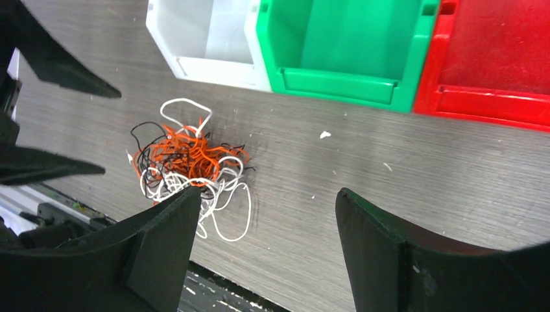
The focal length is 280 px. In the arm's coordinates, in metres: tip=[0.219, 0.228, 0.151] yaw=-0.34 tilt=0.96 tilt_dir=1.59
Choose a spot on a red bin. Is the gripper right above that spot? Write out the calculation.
Red bin: pixel (486, 75)
Spot straight below the gripper: (331, 177)
Offset right in the image: about 0.123 m
Offset up in the image: about 0.084 m
Image right, in the arm's axes = (cos(yaw), sin(yaw)) = (cos(-0.34), sin(-0.34)) = (0.943, -0.333)
Image up, in the arm's axes = (-sin(yaw), cos(yaw)) = (0.333, 0.943)
Move = offset right * image right + offset up * image up = 0.123 * (0.943, -0.333) + 0.084 * (0.333, 0.943) = (0.144, 0.038) m
New position = tip + move = (0.219, 0.228) + (0.144, 0.038) = (0.363, 0.266) m
Distance to move = sqrt(0.144^2 + 0.038^2) = 0.149 m
Lined up (within 0.02 m)? 0.149 >= 0.02, so no
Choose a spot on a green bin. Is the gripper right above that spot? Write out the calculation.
Green bin: pixel (344, 47)
Spot straight below the gripper: (331, 177)
Offset right in the image: about 0.015 m
Offset up in the image: about 0.122 m
Image right, in the arm's axes = (cos(yaw), sin(yaw)) = (cos(-0.34), sin(-0.34)) = (0.943, -0.333)
Image up, in the arm's axes = (-sin(yaw), cos(yaw)) = (0.333, 0.943)
Move = offset right * image right + offset up * image up = 0.015 * (0.943, -0.333) + 0.122 * (0.333, 0.943) = (0.055, 0.110) m
New position = tip + move = (0.219, 0.228) + (0.055, 0.110) = (0.274, 0.338) m
Distance to move = sqrt(0.055^2 + 0.110^2) = 0.123 m
Lined up (within 0.02 m)? 0.123 >= 0.02, so no
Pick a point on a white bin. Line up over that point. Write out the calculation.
White bin: pixel (207, 45)
Spot straight below the gripper: (331, 177)
Offset right in the image: about -0.143 m
Offset up in the image: about 0.151 m
Image right, in the arm's axes = (cos(yaw), sin(yaw)) = (cos(-0.34), sin(-0.34)) = (0.943, -0.333)
Image up, in the arm's axes = (-sin(yaw), cos(yaw)) = (0.333, 0.943)
Move = offset right * image right + offset up * image up = -0.143 * (0.943, -0.333) + 0.151 * (0.333, 0.943) = (-0.085, 0.190) m
New position = tip + move = (0.219, 0.228) + (-0.085, 0.190) = (0.134, 0.418) m
Distance to move = sqrt((-0.085)^2 + 0.190^2) = 0.208 m
Lined up already (within 0.02 m)? 0.208 >= 0.02, so no
